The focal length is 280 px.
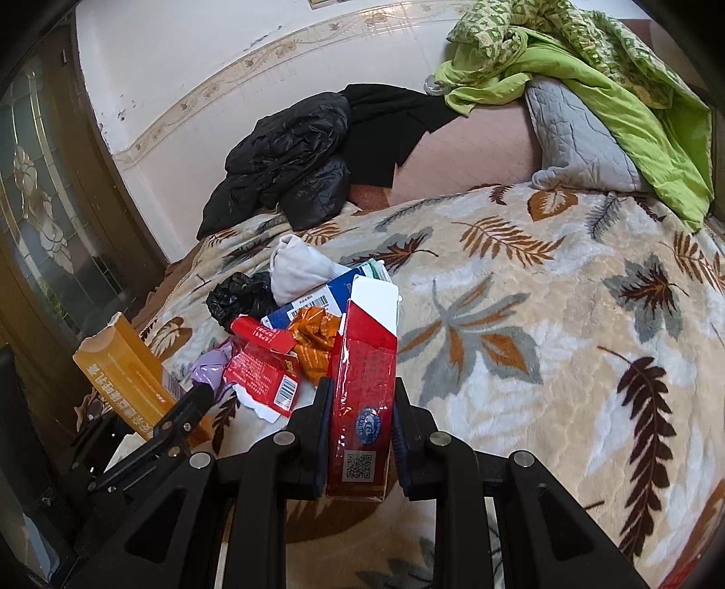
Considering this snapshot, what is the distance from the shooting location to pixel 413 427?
83 mm

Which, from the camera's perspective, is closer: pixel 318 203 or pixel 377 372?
pixel 377 372

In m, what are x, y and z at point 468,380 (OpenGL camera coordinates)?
(0.089, -0.054, -0.207)

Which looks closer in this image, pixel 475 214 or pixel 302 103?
pixel 475 214

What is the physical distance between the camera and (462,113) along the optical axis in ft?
1.582

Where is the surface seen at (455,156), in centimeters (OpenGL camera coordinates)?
(21.6, 34.5, -51.7)

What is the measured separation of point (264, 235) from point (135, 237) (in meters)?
0.748

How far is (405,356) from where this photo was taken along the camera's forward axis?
249 mm

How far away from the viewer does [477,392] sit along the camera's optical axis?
0.196 metres

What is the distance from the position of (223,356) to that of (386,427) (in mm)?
244

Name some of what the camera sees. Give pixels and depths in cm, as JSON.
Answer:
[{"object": "red cigarette pack", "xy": [362, 385], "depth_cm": 9.9}, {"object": "leaf-patterned blanket", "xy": [543, 340], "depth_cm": 20.7}]

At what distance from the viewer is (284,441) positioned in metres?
0.074

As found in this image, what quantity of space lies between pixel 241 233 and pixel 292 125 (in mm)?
289

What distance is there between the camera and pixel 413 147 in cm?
52.6

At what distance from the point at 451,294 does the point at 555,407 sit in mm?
164

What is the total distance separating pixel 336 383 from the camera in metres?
0.099

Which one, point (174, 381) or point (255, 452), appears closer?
point (255, 452)

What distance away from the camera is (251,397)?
243 mm
